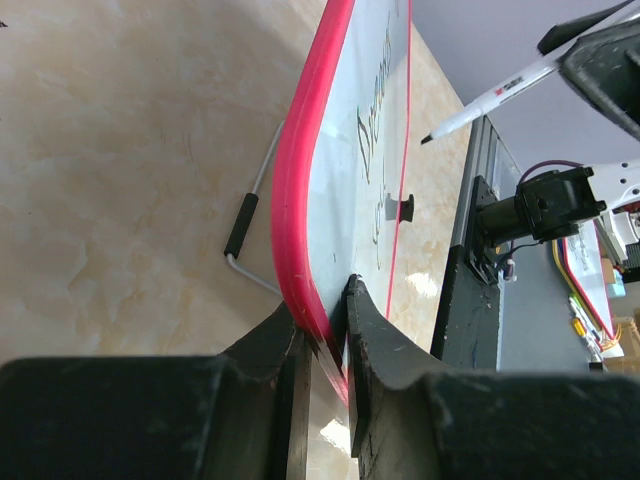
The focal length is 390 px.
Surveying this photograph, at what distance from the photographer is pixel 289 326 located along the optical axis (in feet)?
0.327

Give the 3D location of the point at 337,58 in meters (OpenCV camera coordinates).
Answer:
(0.003, -0.041, 0.087)

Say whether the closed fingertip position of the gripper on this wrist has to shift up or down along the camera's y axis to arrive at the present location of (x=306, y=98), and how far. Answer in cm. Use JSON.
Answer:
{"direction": "up", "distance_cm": 4.7}

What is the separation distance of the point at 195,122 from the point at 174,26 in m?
0.075

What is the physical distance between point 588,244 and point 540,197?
0.734 m

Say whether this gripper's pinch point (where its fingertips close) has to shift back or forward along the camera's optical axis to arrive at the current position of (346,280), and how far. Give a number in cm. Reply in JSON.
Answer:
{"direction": "back", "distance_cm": 2.1}

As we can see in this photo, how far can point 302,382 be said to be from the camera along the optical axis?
9.4 cm

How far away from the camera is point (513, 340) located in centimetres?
57.1

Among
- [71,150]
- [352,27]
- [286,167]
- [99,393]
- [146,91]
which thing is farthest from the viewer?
[146,91]

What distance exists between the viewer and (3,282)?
0.175 m

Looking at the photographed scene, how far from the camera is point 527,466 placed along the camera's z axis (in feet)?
0.096

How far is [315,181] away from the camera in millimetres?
84

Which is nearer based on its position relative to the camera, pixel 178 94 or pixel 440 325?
pixel 178 94

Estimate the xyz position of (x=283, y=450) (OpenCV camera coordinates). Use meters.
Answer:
(-0.007, 0.035, 0.065)

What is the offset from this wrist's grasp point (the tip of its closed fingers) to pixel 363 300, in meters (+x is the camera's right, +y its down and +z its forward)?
(0.011, 0.000, -0.024)

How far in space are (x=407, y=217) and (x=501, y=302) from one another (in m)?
0.262

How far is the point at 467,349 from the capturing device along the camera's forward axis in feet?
1.511

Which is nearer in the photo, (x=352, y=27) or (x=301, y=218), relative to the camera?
(x=301, y=218)

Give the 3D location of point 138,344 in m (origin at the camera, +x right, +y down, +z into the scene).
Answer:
(-0.101, 0.056, 0.209)

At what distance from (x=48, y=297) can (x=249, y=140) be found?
17.5cm

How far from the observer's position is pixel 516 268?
2.173 ft

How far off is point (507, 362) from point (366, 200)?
47.9 centimetres

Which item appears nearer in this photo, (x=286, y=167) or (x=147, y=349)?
(x=286, y=167)

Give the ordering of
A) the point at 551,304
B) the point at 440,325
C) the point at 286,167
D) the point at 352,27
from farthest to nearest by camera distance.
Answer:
the point at 551,304 → the point at 440,325 → the point at 352,27 → the point at 286,167

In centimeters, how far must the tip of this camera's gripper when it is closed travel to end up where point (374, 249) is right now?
5.9

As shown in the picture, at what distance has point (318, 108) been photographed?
3.04 inches
